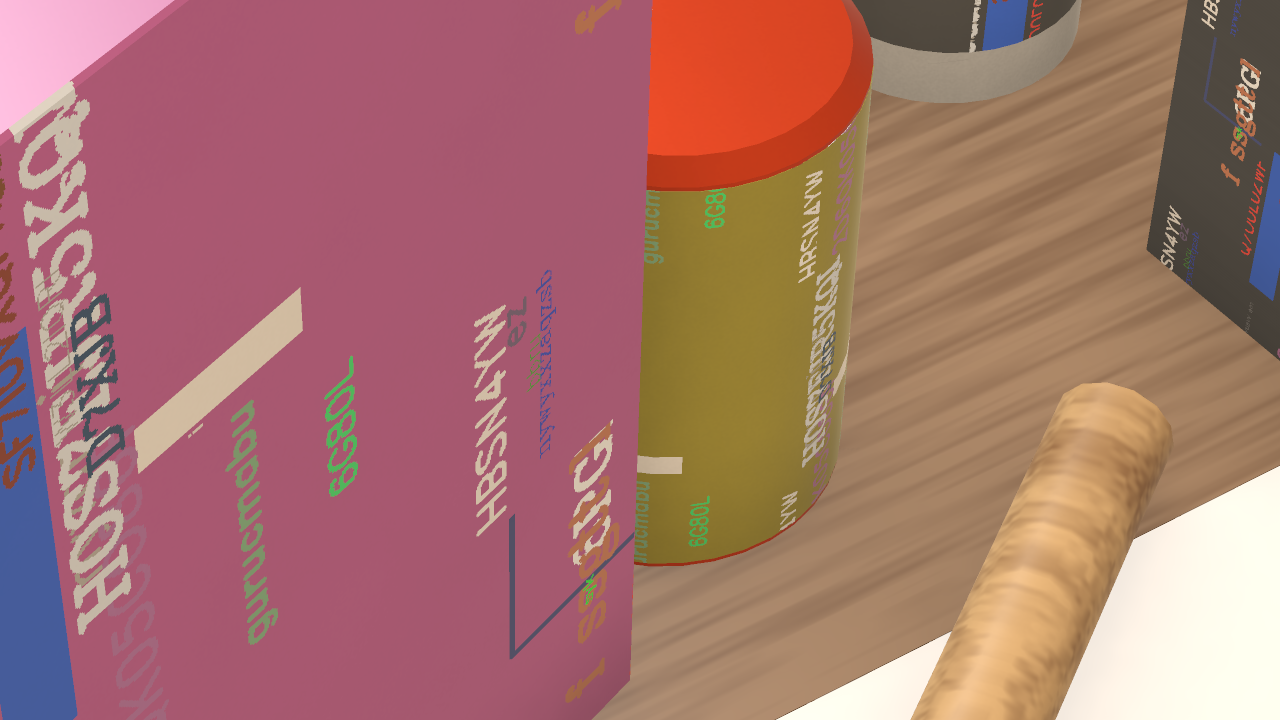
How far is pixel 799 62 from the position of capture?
0.683 m

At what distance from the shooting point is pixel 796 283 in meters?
0.693

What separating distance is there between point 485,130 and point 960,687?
0.173m

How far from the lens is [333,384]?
568 millimetres

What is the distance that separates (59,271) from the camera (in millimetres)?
492

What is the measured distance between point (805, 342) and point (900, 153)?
131 mm

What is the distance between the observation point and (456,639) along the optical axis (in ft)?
2.121

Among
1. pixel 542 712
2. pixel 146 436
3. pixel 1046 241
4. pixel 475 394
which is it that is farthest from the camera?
pixel 1046 241

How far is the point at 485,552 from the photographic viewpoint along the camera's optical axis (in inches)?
25.21

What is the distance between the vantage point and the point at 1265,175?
762 mm

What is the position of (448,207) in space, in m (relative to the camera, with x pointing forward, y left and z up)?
(0.573, 0.029, 0.023)

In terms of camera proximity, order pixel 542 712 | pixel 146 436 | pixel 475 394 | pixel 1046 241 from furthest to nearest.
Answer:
pixel 1046 241 > pixel 542 712 > pixel 475 394 > pixel 146 436

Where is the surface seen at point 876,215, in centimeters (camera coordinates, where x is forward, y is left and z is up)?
(81.5, -5.1, 3.1)

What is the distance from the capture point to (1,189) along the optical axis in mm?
472

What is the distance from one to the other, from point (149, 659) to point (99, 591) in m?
0.025

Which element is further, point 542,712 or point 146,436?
point 542,712

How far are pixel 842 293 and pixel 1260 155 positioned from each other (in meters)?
0.103

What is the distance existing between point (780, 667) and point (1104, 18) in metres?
0.211

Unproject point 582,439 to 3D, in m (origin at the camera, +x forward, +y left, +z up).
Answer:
(0.653, 0.010, -0.014)

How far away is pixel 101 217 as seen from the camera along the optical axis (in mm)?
494

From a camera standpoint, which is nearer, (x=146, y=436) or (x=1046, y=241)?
(x=146, y=436)

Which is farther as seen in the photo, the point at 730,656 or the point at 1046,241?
the point at 1046,241

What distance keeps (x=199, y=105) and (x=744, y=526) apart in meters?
0.255
